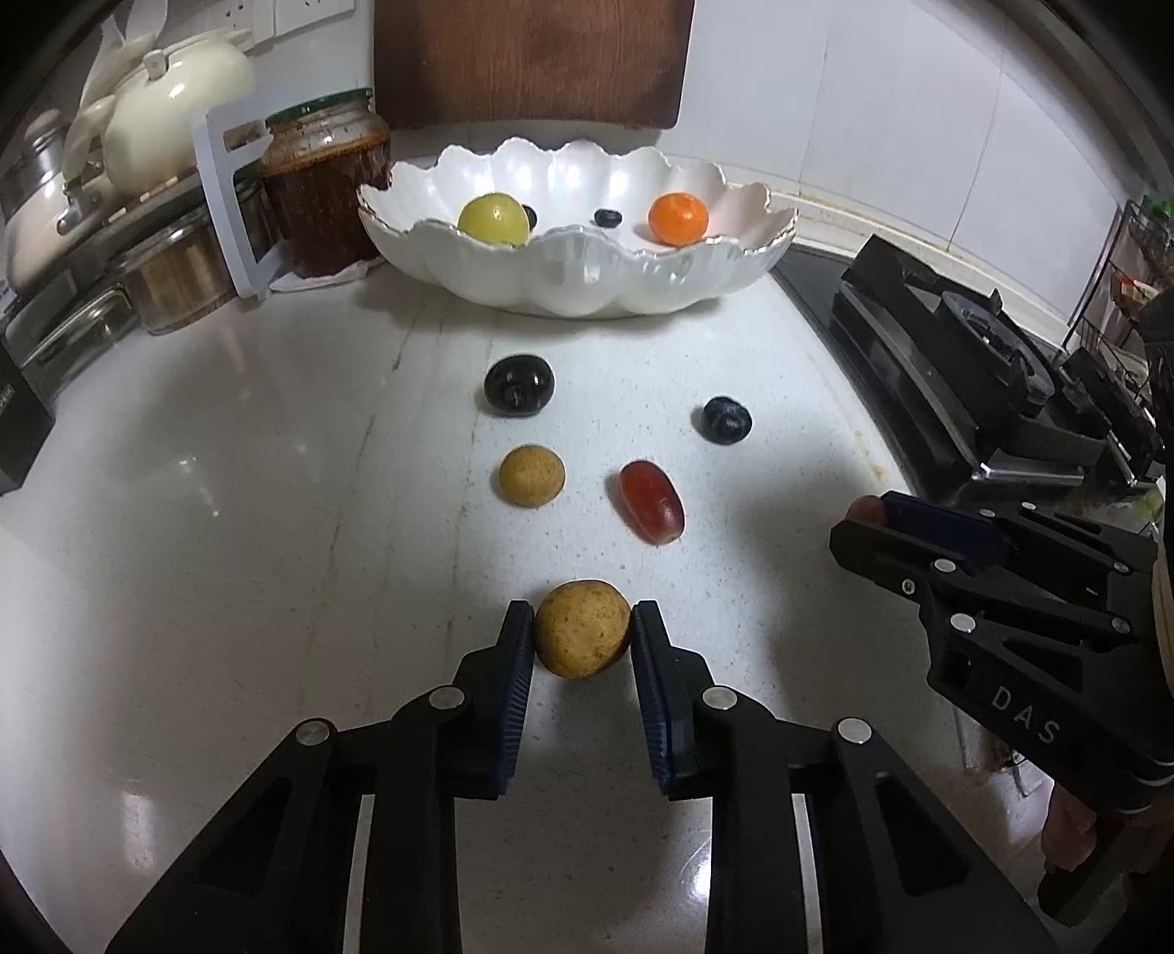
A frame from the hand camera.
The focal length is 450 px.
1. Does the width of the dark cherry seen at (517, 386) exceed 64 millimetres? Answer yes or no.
No.
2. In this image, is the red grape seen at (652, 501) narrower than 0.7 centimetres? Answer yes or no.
No.
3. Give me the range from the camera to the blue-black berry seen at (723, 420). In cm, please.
Close to 18.0 centimetres.
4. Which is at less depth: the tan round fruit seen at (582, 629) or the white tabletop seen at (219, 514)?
the tan round fruit
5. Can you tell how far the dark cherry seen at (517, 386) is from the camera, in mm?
Its depth is about 175 millimetres.
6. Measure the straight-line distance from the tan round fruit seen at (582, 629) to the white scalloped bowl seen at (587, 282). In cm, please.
That's roughly 14.5 centimetres.
